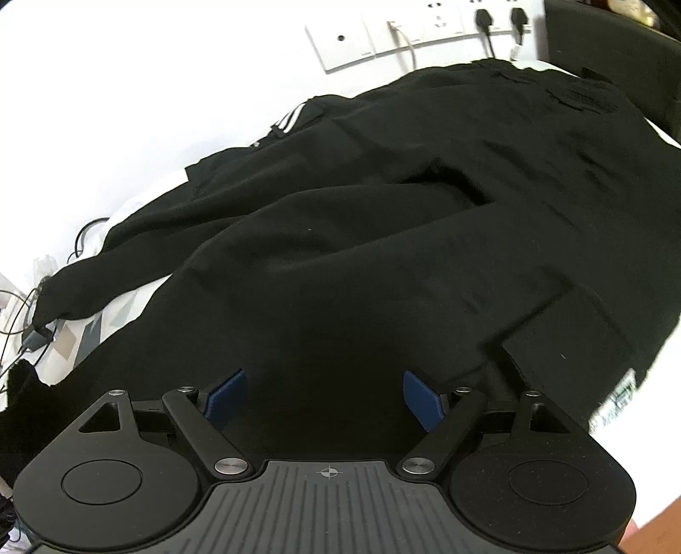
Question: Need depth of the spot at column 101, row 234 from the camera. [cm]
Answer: 52.0

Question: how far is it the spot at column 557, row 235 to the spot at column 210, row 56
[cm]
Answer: 50.2

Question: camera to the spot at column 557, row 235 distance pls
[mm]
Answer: 180

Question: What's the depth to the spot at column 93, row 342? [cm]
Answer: 35.0

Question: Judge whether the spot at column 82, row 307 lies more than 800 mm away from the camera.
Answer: No

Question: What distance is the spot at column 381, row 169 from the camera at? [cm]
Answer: 25.8

